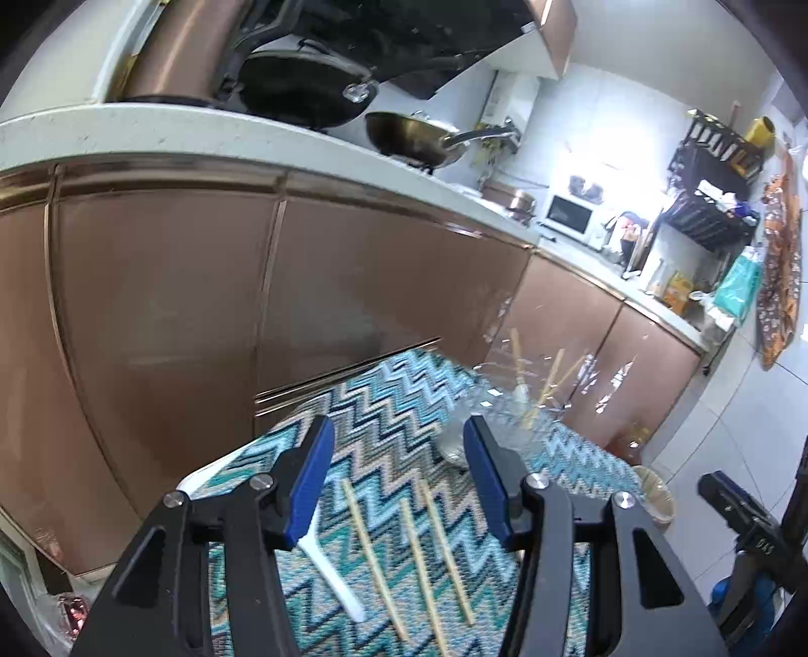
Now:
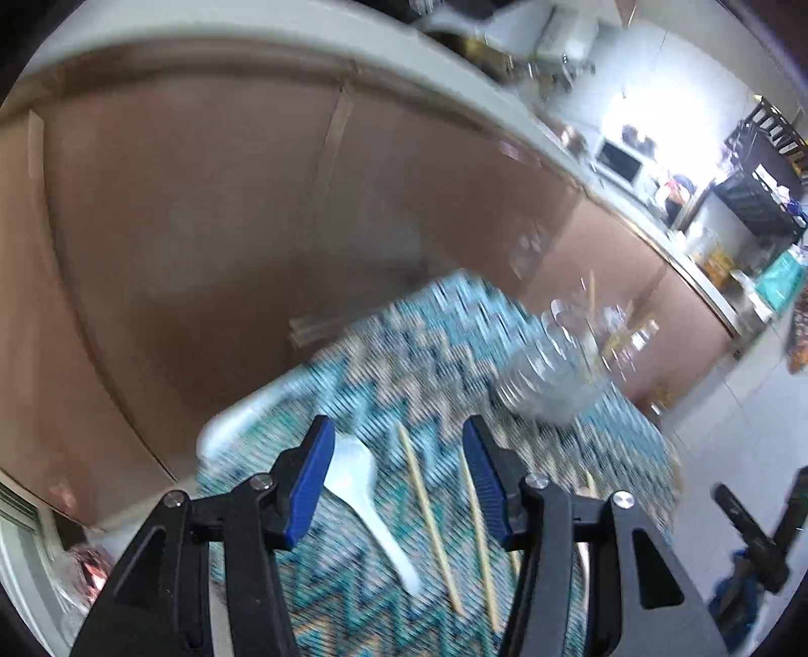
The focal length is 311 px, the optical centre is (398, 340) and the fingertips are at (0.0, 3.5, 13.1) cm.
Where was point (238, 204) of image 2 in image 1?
[195, 297]
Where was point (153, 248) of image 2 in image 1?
[133, 331]
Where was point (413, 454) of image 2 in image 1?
[355, 503]
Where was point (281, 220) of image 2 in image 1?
[237, 310]
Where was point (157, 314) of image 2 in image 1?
[137, 384]
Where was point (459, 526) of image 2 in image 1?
[401, 564]
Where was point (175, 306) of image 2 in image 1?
[152, 379]
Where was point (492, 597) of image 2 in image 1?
[438, 626]
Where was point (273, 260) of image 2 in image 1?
[233, 344]
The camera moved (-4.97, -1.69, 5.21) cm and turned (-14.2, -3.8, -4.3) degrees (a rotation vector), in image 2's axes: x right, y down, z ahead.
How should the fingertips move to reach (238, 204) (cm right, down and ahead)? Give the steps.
Same point in image 1: (195, 297)
Lens distortion: too large to triangulate
Depth by eye: about 23.1 cm
Right of the camera: about -14.3 cm
Down from the camera: about -12.0 cm
From the fingertips = (right, down, depth) - fingertips = (-14.3, -12.0, 23.1) - (0.0, 3.5, 13.1) = (-14.3, -15.5, 10.0) cm
Would the fingertips close on that exact spot? no
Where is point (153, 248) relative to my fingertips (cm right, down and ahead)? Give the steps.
Same point in image 1: (133, 331)
Lens distortion: too large to triangulate
Depth by eye: about 19.3 cm
Right of the camera: about -20.7 cm
Down from the camera: about -7.7 cm
From the fingertips = (right, down, depth) - fingertips = (-20.7, -7.7, 19.3) - (0.0, 3.5, 13.1) = (-20.7, -11.2, 6.2) cm
Would the fingertips close on that exact spot? no
